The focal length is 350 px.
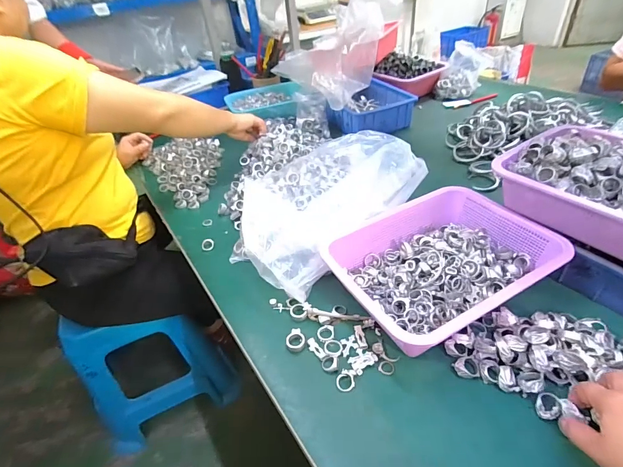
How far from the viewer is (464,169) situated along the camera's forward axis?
0.810 metres

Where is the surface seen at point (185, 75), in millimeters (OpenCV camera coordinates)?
(-443, -556, 1226)

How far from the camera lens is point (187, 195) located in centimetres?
79.8

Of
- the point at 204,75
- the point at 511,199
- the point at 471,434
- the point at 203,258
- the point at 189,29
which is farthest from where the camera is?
the point at 189,29

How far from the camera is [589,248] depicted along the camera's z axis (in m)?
0.477

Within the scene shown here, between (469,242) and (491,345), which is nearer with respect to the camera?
(491,345)

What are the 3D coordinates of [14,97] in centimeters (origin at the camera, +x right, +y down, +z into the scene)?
(-50.2, -23.0, 59.1)

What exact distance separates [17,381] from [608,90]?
7.539 ft

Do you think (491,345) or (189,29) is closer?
(491,345)

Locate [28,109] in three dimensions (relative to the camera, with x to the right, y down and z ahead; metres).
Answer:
(-0.490, -0.215, 0.604)

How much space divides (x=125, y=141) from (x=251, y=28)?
2033 mm

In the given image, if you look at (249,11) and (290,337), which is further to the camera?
(249,11)

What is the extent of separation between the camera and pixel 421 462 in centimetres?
38.5

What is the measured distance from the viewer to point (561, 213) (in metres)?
0.472

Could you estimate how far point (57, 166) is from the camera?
2.252 feet

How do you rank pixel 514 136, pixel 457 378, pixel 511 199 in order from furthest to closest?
pixel 514 136
pixel 511 199
pixel 457 378

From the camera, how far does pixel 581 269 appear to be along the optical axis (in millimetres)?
489

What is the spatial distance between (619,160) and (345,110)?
2.133 feet

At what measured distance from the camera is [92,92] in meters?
0.627

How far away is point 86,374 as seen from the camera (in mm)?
885

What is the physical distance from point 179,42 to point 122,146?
1755 mm

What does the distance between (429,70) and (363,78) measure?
0.777 feet

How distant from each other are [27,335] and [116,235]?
1.097m
